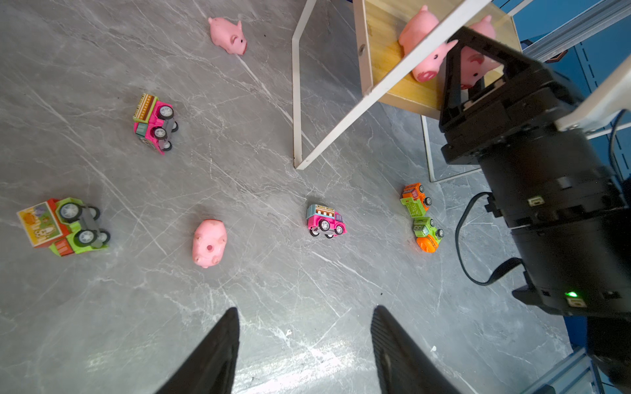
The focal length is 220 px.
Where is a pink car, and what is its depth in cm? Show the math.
Location: (325, 222)
Endpoints: (307, 219), (344, 224)
Size in pixels = √((344 - 307)² + (224 - 219)²) = 37 px
True size ≈ 4.9 cm
Depth = focal length · true size / size in pixels = 220 · 4.9 / 37 = 29.1 cm
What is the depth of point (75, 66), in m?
0.22
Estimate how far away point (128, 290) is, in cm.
20.6
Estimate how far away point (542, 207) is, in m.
0.14
